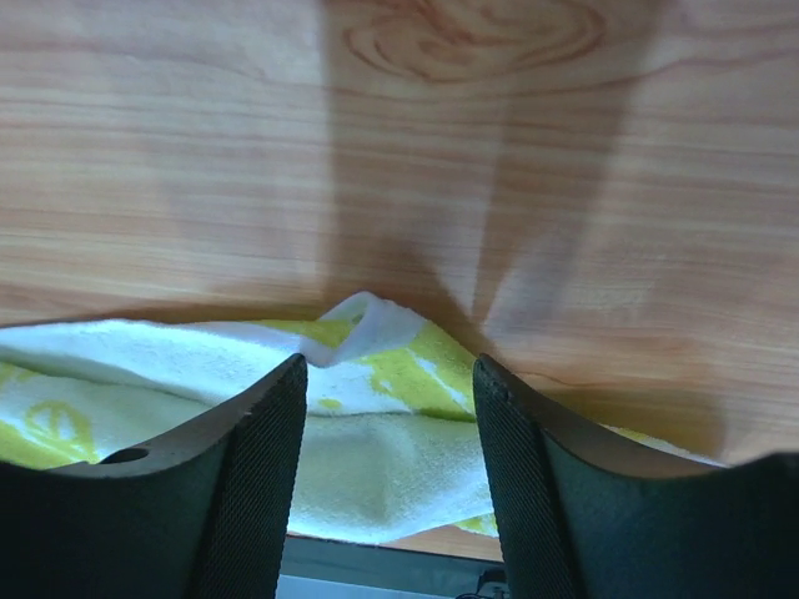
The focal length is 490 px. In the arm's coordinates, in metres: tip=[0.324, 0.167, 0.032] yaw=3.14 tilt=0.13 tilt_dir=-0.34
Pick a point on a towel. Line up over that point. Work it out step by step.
Towel: pixel (392, 468)
Where the gripper would land: (391, 355)
Gap right in the picture: about 0.002 m
Gap up in the picture: about -0.048 m
Picture right, in the arm's axes = (cos(yaw), sin(yaw)) = (cos(3.14), sin(3.14)) = (-1.000, 0.002)
Picture up, in the arm's axes = (-sin(yaw), cos(yaw)) = (-0.002, -1.000)
Move = gap right * picture right + gap up * picture up = 0.002 * (-1.000, 0.002) + (-0.048) * (-0.002, -1.000) = (-0.002, 0.048) m
Target = tip + move = (0.324, 0.167) + (-0.002, 0.048) = (0.322, 0.215) m
Distance to move = sqrt((-0.002)^2 + 0.048^2) = 0.048 m
Lined up already (within 0.02 m)? 0.048 >= 0.02, so no
